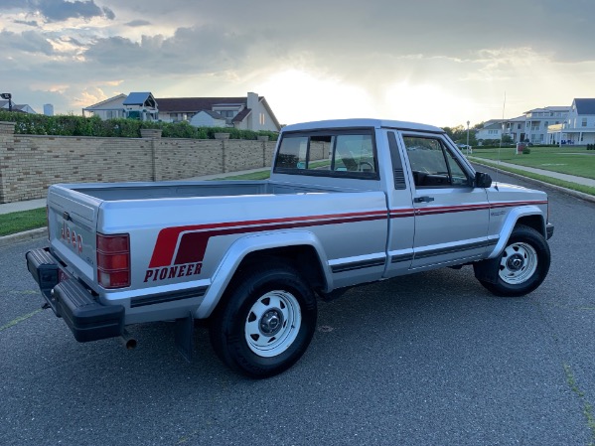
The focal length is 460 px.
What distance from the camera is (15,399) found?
10.7 feet

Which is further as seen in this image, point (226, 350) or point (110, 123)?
point (110, 123)

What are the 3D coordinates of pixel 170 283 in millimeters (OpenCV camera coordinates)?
(-837, 399, 3061)

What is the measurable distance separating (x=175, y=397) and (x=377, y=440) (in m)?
1.44

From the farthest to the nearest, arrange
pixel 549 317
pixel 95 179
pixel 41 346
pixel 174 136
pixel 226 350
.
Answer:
pixel 174 136 → pixel 95 179 → pixel 549 317 → pixel 41 346 → pixel 226 350

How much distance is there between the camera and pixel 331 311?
5.02m

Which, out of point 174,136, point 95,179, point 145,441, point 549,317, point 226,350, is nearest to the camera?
point 145,441

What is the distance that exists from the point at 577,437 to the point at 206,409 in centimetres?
237

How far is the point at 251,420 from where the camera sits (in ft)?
10.0

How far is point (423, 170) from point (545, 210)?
83.4 inches

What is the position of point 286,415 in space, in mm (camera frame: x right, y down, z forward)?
(-73, 1286, 3102)

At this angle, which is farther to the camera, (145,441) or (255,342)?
(255,342)

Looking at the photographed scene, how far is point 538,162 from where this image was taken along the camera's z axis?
109 ft

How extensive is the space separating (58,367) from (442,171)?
391 centimetres

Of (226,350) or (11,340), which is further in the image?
(11,340)

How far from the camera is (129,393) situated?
3359mm

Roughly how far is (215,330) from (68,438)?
3.61 feet

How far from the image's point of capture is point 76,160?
46.4ft

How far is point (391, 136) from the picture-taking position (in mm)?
4288

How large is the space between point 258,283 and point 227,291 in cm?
24

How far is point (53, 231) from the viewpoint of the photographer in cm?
409

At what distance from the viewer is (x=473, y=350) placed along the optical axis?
4069 millimetres

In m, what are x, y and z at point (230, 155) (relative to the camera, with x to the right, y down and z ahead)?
(-3.59, -3.64, 25.08)
